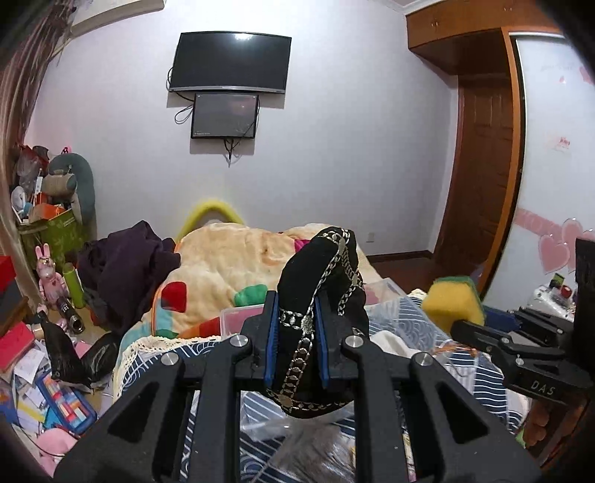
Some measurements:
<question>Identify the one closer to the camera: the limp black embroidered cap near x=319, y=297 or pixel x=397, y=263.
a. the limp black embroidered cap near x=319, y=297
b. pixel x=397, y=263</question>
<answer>a</answer>
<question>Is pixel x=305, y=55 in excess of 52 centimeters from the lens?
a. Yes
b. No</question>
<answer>a</answer>
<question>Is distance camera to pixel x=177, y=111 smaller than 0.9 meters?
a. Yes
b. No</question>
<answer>b</answer>
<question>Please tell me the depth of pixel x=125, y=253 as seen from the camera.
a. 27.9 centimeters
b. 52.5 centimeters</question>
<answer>b</answer>
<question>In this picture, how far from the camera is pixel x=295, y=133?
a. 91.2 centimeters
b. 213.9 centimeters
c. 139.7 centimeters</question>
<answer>c</answer>
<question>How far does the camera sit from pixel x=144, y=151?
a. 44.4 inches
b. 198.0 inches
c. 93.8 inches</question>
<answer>a</answer>
